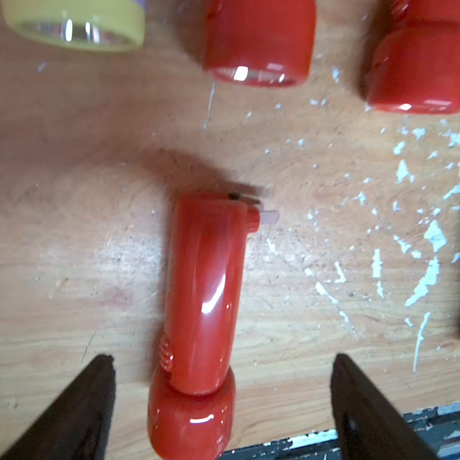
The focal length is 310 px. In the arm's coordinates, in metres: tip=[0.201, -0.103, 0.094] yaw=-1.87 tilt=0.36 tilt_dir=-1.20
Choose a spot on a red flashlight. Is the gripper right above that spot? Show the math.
Red flashlight: at (198, 289)
Going straight down, the gripper lands at: (191, 291)
Offset right in the image ≈ 0.003 m
Offset up in the image ≈ 0.001 m
Image right, in the arm's axes = (cos(yaw), sin(yaw)) = (cos(-1.87), sin(-1.87)) = (-0.295, -0.956)
Image up, in the arm's axes = (-sin(yaw), cos(yaw)) = (0.956, -0.295)
Move = offset right × image right + offset up × image up = 0.003 × (-0.295, -0.956) + 0.001 × (0.956, -0.295) = (0.000, -0.003) m
Goal = tip + move = (0.201, -0.103) + (0.000, -0.003) = (0.201, -0.106) m
Length of the move = √(0.000² + (-0.003)²) = 0.003 m
Lined up (within 0.02 m)? 0.003 < 0.02, so yes
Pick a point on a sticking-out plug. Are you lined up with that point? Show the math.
Sticking-out plug: at (267, 216)
Going straight down, the gripper lands at: (191, 291)
Offset right in the image ≈ 0.051 m
Offset up in the image ≈ 0.018 m
Image right, in the arm's axes = (cos(yaw), sin(yaw)) = (cos(-1.87), sin(-1.87)) = (-0.295, -0.956)
Image up, in the arm's axes = (-sin(yaw), cos(yaw)) = (0.956, -0.295)
Move = offset right × image right + offset up × image up = 0.051 × (-0.295, -0.956) + 0.018 × (0.956, -0.295) = (0.002, -0.054) m
Goal = tip + move = (0.201, -0.103) + (0.002, -0.054) = (0.203, -0.157) m
Length of the move = √(0.002² + (-0.054)²) = 0.054 m
Lined up (within 0.02 m)? 0.054 ≥ 0.02, so no
